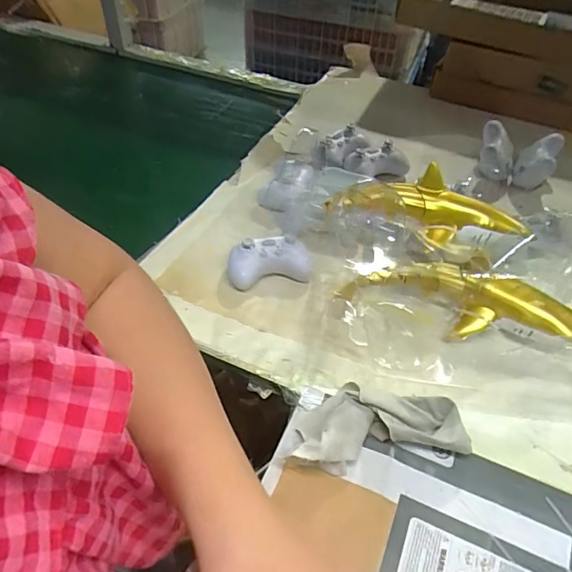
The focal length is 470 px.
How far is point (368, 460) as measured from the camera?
1.551ft

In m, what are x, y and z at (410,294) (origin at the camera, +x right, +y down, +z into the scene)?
(0.163, 0.012, 0.616)

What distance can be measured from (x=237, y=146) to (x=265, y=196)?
24.9 centimetres

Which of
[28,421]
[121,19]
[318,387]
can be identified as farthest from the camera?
[121,19]

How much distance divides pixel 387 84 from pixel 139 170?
0.605 m

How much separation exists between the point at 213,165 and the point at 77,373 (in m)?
0.884

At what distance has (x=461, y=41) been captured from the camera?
892 mm

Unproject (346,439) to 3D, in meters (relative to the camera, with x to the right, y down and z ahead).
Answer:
(0.060, 0.153, 0.466)

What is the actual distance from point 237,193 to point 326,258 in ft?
0.662

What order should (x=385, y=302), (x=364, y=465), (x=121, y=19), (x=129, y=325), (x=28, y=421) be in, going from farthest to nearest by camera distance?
(x=121, y=19) > (x=385, y=302) > (x=364, y=465) > (x=129, y=325) > (x=28, y=421)

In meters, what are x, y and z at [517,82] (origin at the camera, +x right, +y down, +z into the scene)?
(0.463, -0.406, 0.936)

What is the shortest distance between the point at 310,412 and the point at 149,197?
812 millimetres

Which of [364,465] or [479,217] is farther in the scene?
[479,217]

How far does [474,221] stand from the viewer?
1.902 ft

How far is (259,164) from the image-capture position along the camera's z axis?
0.833 metres

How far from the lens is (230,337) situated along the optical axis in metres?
0.564

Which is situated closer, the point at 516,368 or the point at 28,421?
the point at 28,421

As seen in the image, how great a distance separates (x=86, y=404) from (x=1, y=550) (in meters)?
0.061

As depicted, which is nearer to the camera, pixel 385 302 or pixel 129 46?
pixel 385 302

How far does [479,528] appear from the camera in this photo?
439mm

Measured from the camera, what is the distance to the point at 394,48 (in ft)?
5.285

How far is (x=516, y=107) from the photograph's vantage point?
982 mm

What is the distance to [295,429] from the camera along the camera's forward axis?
0.496m
